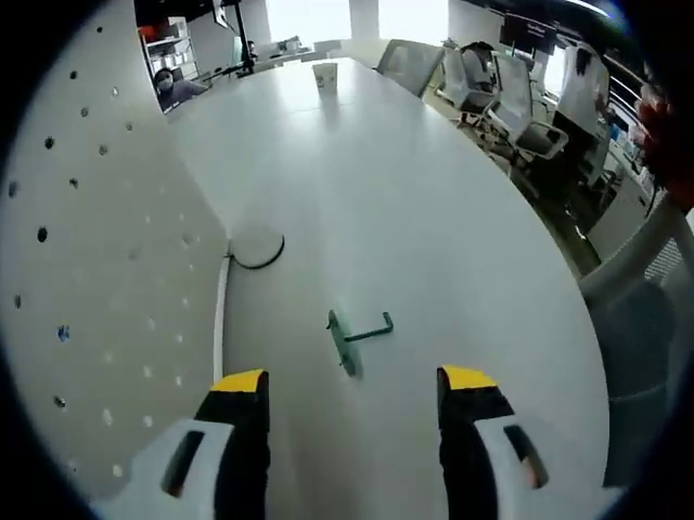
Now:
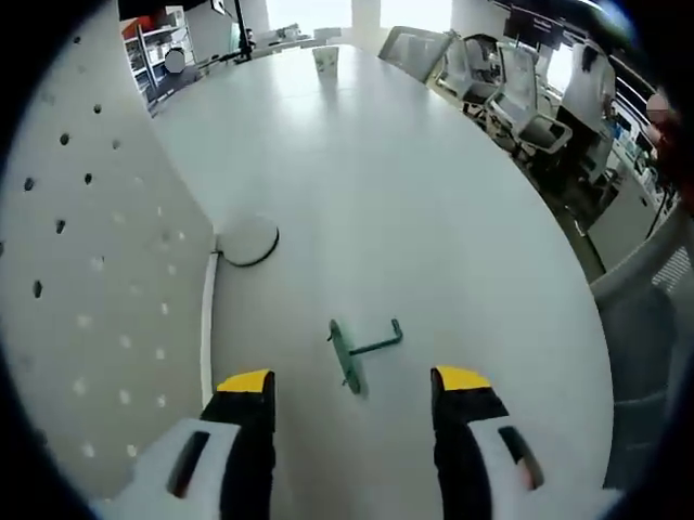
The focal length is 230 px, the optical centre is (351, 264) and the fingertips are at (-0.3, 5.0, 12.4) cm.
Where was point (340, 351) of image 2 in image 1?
[337, 338]
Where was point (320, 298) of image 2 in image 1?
[321, 293]
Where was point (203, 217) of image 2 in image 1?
[217, 223]
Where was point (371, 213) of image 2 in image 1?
[368, 220]
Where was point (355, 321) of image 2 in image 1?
[351, 312]
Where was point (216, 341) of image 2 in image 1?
[227, 335]
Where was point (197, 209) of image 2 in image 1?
[212, 216]
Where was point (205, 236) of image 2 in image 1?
[219, 241]
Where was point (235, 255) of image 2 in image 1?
[246, 258]
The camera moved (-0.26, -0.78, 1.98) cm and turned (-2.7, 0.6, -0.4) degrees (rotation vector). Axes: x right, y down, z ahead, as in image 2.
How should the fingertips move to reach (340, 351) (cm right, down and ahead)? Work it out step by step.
In image 1: (337, 338)
Lens distortion: small
With the camera's turn undone = (337, 338) rotated by (2.7, -0.6, 0.4) degrees = (334, 326)
Shift in y = 326 − 351 = -25 px
Pixels from centre = 326 − 264 = 62 px
Depth = (focal length × move down − pixels from centre × move ahead) / shift = (230 × (-0.78) − 62 × 1.98) / (-25) = (-179.4 − 122.76) / (-25) = -302.16 / (-25) = 12.1 cm
Right of the camera ≈ -0.6 cm
Down from the camera ≈ 4.8 cm
From the fingertips = (right, down, depth) − fingertips = (-0.6, 4.8, 12.1) − (-0.3, 5.0, 12.4) = (-0.3, -0.2, -0.3) cm
If I closed now, would that point be between the fingertips? yes
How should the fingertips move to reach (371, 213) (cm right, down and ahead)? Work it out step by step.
In image 1: (368, 220)
Lens distortion: small
With the camera's turn undone = (368, 220) rotated by (2.7, -0.6, 0.4) degrees = (366, 209)
Shift in x = 366 − 371 = -5 px, too small to triangulate
Depth ≈ 18.7 cm
Right of the camera = (x − centre x) × depth / focal length = (371 − 351) × 18.7 / 230 = 1.6 cm
Down from the camera = (y − centre y) × depth / focal length = (213 − 264) × 18.7 / 230 = -4.1 cm
From the fingertips = (right, down, depth) − fingertips = (1.6, -4.1, 18.7) − (-0.3, 5.0, 12.4) = (1.9, -9.1, 6.3) cm
If I closed now, would that point be between the fingertips? no
